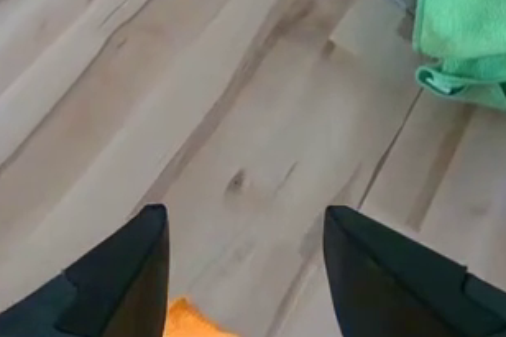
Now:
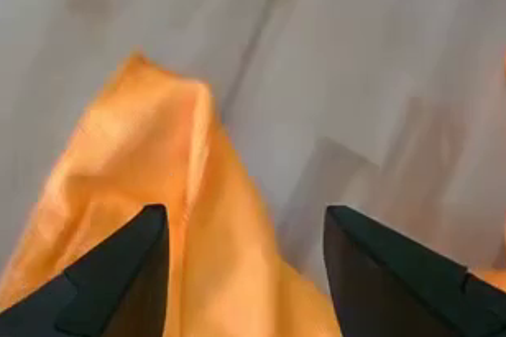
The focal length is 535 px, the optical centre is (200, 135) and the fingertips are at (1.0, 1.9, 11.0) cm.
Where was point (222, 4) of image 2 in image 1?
[262, 262]
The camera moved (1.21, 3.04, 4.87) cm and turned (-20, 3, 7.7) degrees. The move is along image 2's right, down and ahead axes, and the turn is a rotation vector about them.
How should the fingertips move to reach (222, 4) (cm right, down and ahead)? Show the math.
Match in image 1: (262, 262)
Lens distortion: small
Corrected for the turn = (262, 262) rotated by (20, -3, -7.7) degrees = (236, 66)
Shift in y = 66 - 4 = 62 px
Pixels from centre = 66 - 135 = -69 px
Depth = (focal length * move down - pixels from centre * move ahead) / shift = (535 * 3.04 - (-69) * 4.87) / 62 = (1626.4 - (-336.03)) / 62 = 1962.43 / 62 = 31.7 cm
Right of the camera = (x - centre x) * depth / focal length = (222 - 200) * 31.7 / 535 = 1.3 cm
Down from the camera = (y - centre y) * depth / focal length = (4 - 135) * 31.7 / 535 = -7.8 cm
Offset = (right, down, depth) - fingertips = (1.3, -7.8, 31.7) - (1.0, 1.9, 11.0) = (0.3, -9.7, 20.7) cm
Between the fingers? no
